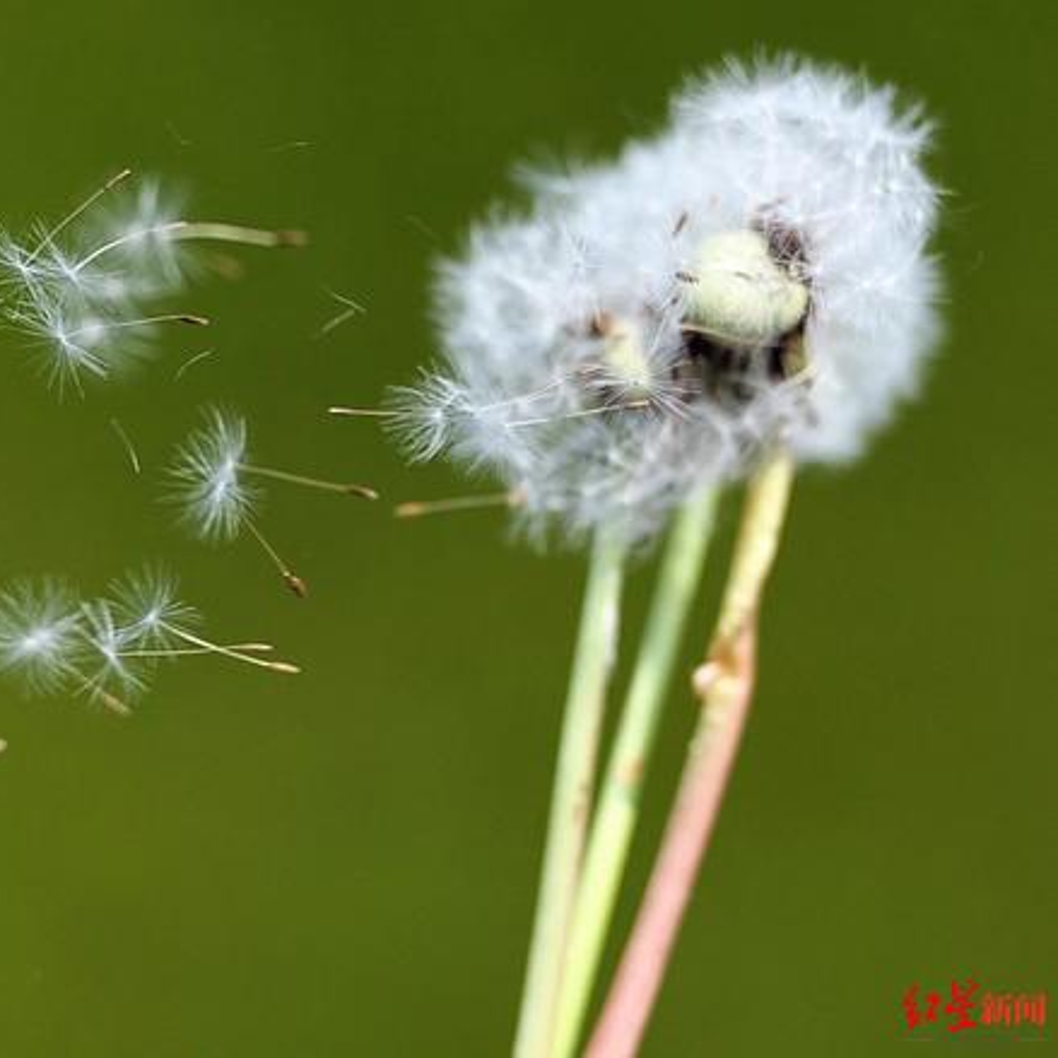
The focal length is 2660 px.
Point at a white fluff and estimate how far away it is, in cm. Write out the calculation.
Position in the image: (692, 304)
Opposite edges: (413, 454), (929, 131)
Apparent span = √((929 − 413)² + (454 − 131)²) = 609 px
True span ≈ 4.8 cm
Distance = focal length × true span / apparent span = 2660 × 4.8 / 609 = 21.0 cm
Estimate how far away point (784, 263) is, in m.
0.201
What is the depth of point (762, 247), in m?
0.201
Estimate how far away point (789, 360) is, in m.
0.201
